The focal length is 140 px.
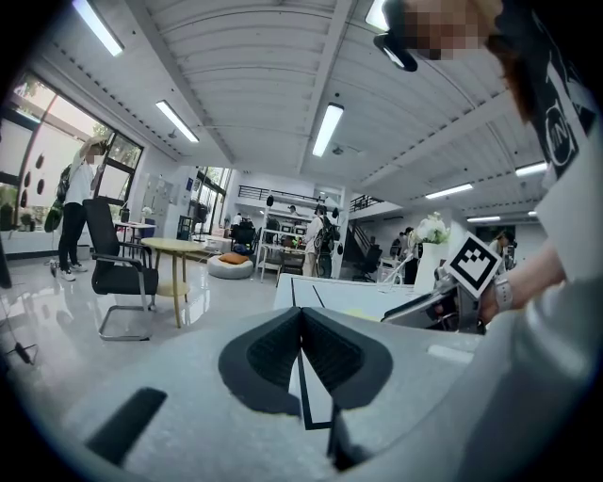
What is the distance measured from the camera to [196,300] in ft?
5.06

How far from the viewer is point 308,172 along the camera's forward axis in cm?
381.8

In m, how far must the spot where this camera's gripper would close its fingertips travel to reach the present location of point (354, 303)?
0.36

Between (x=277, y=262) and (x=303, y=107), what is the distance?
270.6 centimetres

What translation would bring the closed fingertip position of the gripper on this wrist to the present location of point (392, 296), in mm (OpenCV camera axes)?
(353, 179, 377)

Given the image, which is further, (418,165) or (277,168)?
(277,168)

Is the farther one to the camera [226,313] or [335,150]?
[335,150]

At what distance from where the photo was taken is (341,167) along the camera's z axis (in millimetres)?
3352

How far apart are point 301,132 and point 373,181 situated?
225.4 cm

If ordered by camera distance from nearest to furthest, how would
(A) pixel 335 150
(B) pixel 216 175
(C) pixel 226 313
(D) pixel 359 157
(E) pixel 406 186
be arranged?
(C) pixel 226 313 < (A) pixel 335 150 < (D) pixel 359 157 < (E) pixel 406 186 < (B) pixel 216 175

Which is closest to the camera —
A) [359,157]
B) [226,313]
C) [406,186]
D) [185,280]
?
[185,280]

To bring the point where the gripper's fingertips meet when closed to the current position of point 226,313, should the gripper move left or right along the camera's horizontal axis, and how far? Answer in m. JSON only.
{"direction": "left", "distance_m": 0.916}

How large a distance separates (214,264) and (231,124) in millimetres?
2719

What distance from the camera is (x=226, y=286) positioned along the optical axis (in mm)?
2164

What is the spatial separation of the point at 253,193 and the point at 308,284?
179.61 inches

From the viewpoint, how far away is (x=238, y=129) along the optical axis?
2320mm

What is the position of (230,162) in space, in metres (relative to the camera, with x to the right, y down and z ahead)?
(-1.936, -2.059, 3.378)

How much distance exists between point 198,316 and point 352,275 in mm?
4024

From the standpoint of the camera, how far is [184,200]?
3.63 metres

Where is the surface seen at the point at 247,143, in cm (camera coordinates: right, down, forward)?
(-124.8, -217.8, 281.6)

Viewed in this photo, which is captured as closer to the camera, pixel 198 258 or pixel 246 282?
pixel 246 282

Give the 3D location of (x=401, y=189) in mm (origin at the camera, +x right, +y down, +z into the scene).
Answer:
(3011, -1448, 3641)

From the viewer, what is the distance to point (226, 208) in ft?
14.20

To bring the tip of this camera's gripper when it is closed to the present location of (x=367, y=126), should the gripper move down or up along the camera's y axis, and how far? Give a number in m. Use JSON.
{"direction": "up", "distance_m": 1.872}

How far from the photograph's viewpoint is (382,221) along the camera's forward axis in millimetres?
4872

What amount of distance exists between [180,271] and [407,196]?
6387 mm

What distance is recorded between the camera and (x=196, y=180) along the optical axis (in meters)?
3.83
